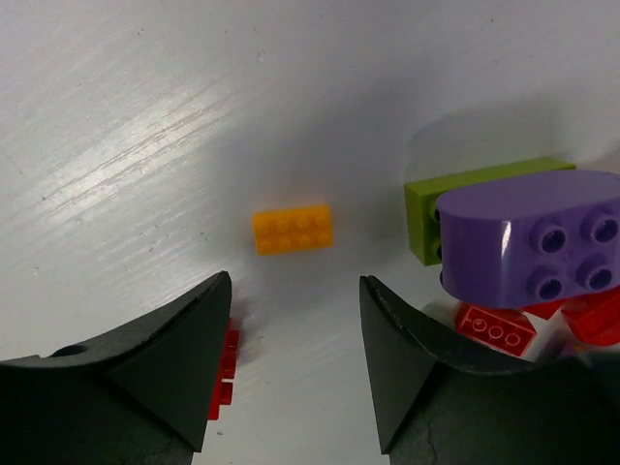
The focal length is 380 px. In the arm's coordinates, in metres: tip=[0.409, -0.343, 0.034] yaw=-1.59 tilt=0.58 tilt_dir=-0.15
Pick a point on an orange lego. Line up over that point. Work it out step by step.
Orange lego: at (283, 232)
Spot straight below the gripper: (291, 260)
Gap right in the image: about -0.004 m
Gap up in the image: about 0.017 m
Image right, in the arm's axes = (cos(yaw), sin(yaw)) = (cos(-1.59), sin(-1.59)) = (-0.019, -1.000)
Image up, in the arm's axes = (-sin(yaw), cos(yaw)) = (1.000, -0.019)
Move = gap right * image right + gap up * image up = -0.004 * (-0.019, -1.000) + 0.017 * (1.000, -0.019) = (0.017, 0.004) m
Goal = tip + move = (0.409, -0.343) + (0.017, 0.004) = (0.426, -0.339) m
Length of the move = sqrt(0.017^2 + 0.004^2) = 0.017 m
Lined up to begin with (within 0.02 m)? 0.017 < 0.02, so yes
